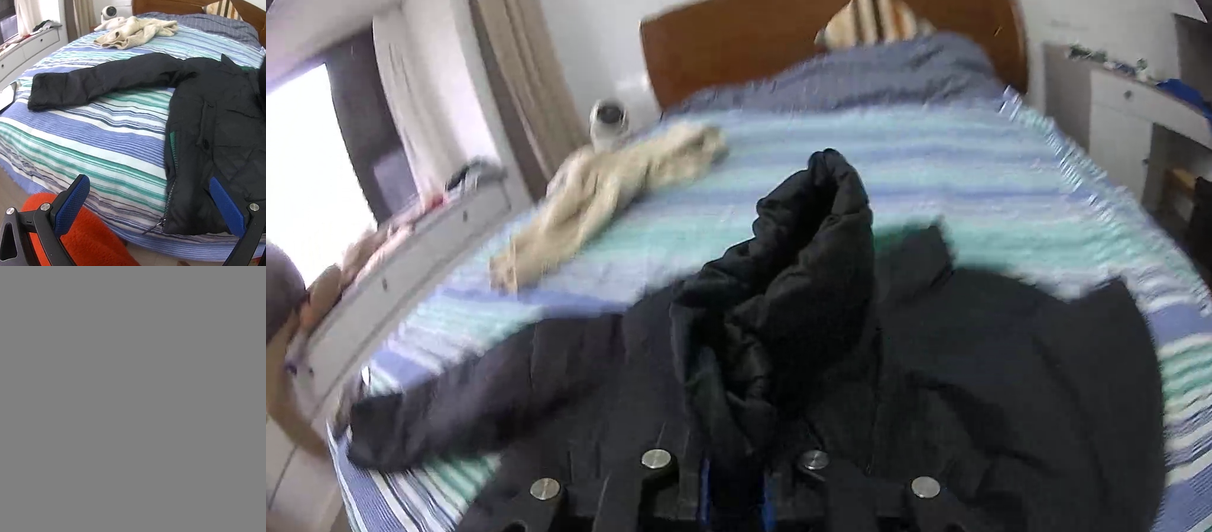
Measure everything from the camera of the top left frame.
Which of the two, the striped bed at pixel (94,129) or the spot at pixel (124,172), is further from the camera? The striped bed at pixel (94,129).
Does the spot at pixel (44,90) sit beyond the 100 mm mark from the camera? Yes.
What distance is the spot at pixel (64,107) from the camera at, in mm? 287 mm.
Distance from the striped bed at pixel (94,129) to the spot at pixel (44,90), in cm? 17.2 cm.
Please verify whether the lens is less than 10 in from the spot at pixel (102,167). Yes.
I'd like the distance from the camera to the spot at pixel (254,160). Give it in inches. 6.0 in.
